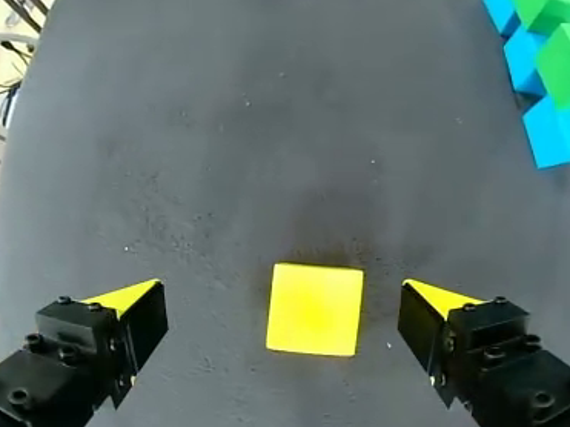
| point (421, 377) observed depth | 12.3 cm. |
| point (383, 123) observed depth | 14.1 cm. |
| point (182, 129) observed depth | 15.1 cm. |
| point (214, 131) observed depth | 14.9 cm. |
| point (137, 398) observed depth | 13.3 cm. |
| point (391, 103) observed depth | 14.2 cm. |
